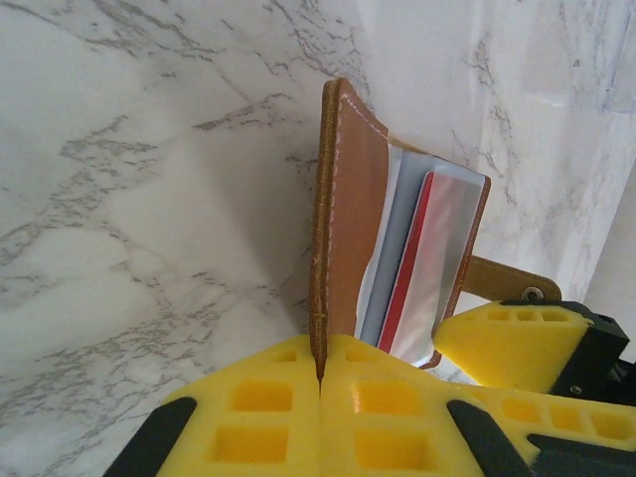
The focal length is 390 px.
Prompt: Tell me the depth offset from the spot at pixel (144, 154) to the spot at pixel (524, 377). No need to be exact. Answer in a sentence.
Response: The front-to-back separation from the spot at pixel (144, 154) back to the spot at pixel (524, 377) is 4 in.

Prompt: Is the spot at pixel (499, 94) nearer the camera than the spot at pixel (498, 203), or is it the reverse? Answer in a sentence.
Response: Looking at the spot at pixel (499, 94) and the spot at pixel (498, 203), the camera sits closer to the spot at pixel (499, 94).

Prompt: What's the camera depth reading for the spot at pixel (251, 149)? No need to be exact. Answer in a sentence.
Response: The spot at pixel (251, 149) is at a depth of 4 in.

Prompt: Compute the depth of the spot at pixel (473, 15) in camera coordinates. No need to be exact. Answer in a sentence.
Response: From the look of it, the spot at pixel (473, 15) is 6 in from the camera.

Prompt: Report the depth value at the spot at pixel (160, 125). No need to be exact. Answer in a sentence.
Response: Looking through the camera, the spot at pixel (160, 125) is about 3 in away.

